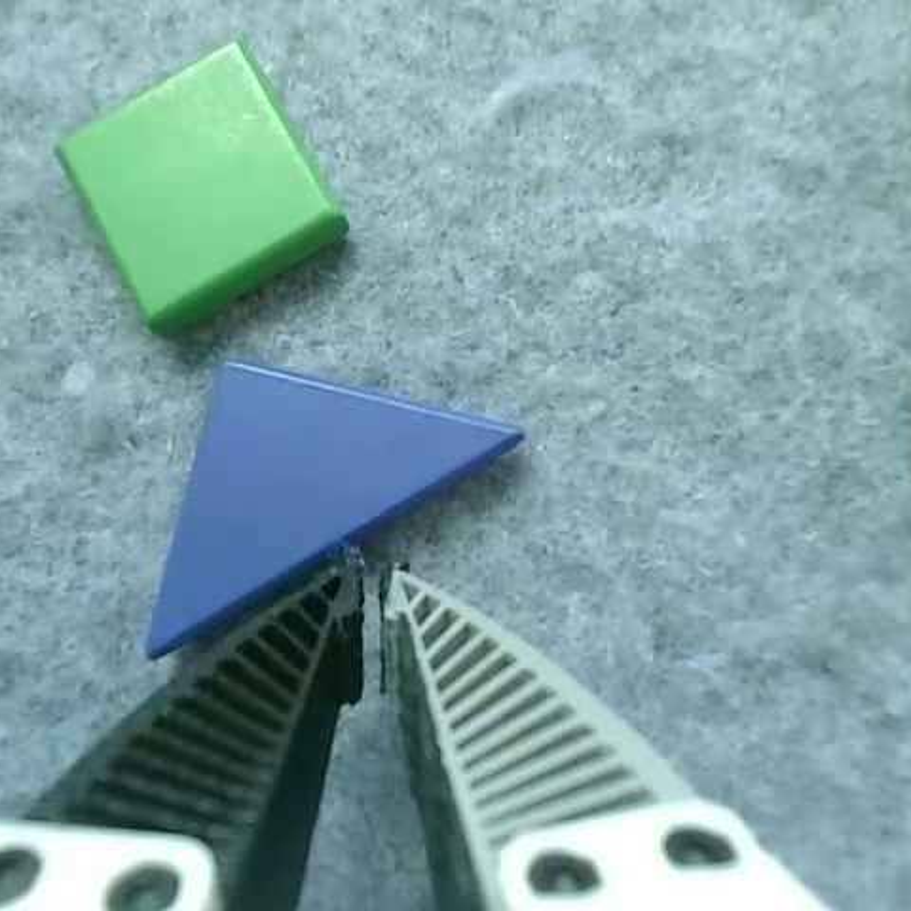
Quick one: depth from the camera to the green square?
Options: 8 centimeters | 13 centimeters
13 centimeters
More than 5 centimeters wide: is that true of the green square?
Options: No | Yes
No
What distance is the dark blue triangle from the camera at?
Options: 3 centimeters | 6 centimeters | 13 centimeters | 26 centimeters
13 centimeters
